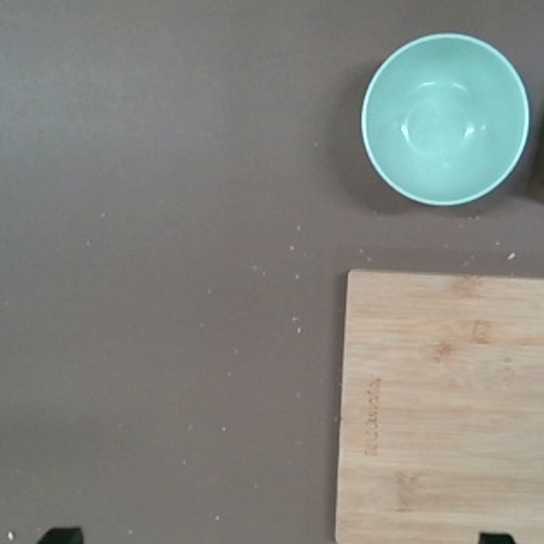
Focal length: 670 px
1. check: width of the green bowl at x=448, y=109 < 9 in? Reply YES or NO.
YES.
